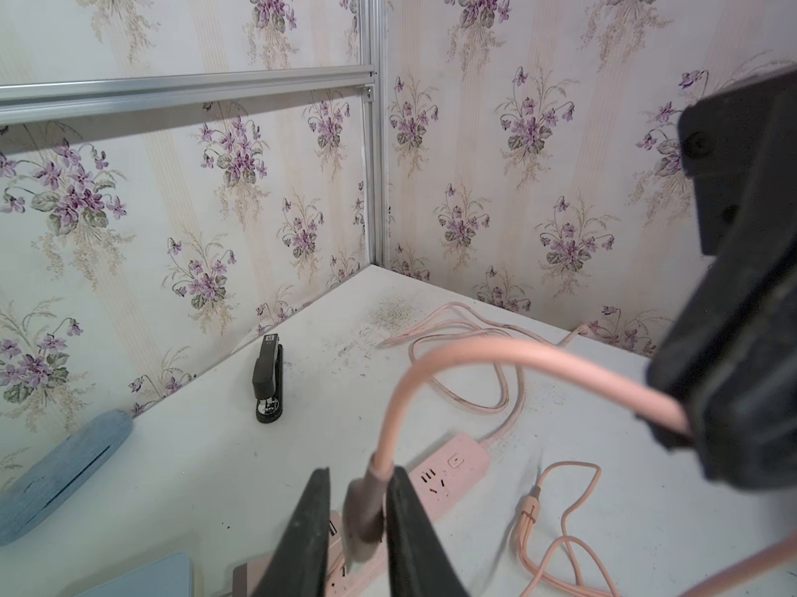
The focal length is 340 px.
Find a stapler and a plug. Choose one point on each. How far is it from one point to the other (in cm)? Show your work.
Stapler: at (268, 382), depth: about 44.9 cm
Plug: at (363, 511), depth: about 9.1 cm
Difference across the image: about 13.5 cm
Depth difference = 44.9 - 9.1 = 35.8 cm
Distance = sqrt(difference across the image^2 + depth difference^2) = sqrt(13.5^2 + 35.8^2) = 38.3 cm
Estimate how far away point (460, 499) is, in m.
0.367
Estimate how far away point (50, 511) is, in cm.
37.6
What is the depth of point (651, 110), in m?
0.476
